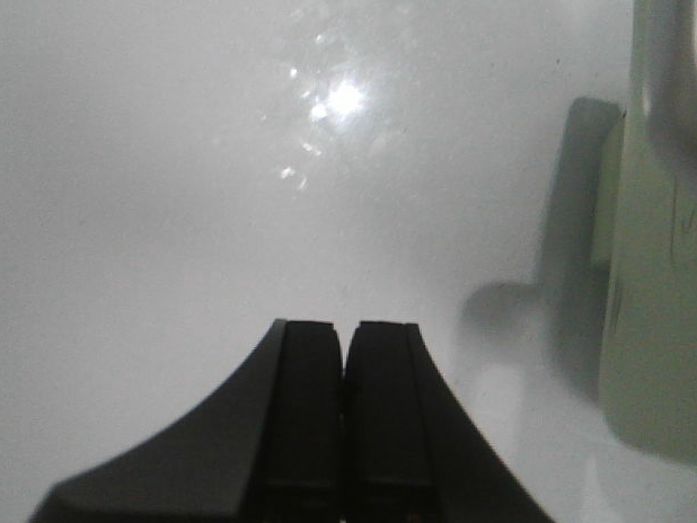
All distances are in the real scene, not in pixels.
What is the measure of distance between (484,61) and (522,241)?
0.12 meters

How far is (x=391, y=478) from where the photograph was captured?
0.07 metres

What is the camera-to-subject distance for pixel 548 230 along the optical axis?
0.34 m

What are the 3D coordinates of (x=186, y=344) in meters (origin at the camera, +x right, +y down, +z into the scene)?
(-0.092, 0.047, 0.317)

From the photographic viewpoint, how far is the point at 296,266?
330 mm

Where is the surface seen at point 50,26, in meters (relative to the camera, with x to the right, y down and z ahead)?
(-0.192, -0.151, 0.352)

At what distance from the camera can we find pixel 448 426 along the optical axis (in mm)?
83

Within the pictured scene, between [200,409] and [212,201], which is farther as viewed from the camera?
[212,201]

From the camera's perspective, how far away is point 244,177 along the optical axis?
0.34 metres

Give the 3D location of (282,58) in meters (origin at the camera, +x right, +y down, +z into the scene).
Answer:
(-0.043, -0.133, 0.357)

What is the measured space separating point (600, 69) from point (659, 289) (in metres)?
0.21

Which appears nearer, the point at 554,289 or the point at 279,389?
the point at 279,389

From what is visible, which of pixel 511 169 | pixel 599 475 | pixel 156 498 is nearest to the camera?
pixel 156 498

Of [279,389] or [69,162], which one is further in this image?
[69,162]

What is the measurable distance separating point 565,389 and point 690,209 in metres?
0.15

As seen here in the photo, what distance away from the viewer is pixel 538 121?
1.178 ft

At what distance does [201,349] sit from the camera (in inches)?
12.48

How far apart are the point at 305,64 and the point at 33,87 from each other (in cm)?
17.0

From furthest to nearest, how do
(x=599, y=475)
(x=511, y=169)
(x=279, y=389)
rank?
(x=511, y=169) > (x=599, y=475) > (x=279, y=389)

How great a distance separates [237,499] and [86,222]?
30.3 centimetres

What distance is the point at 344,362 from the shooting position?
0.346 feet

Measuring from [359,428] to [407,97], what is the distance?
30.7cm

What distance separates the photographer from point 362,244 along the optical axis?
0.34 meters
